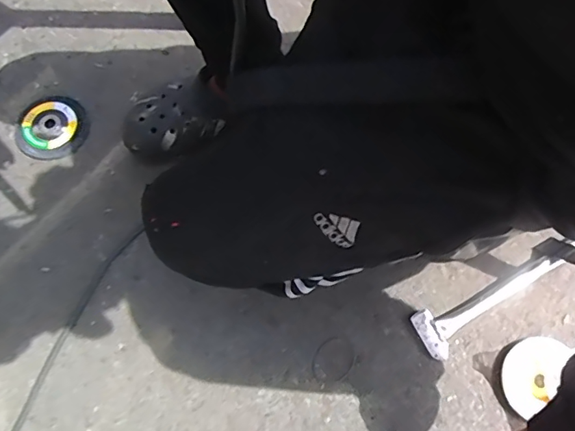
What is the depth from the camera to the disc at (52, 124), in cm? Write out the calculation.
Edge pixels: (15, 128), (89, 128)
Physical size across the view ≈ 10.4 cm
Size in the image = 89 - 15 = 74 px
Focal length ≈ 480 px
Distance = focal length × physical size / size in the image = 480 × 10.4 / 74 = 67.5 cm
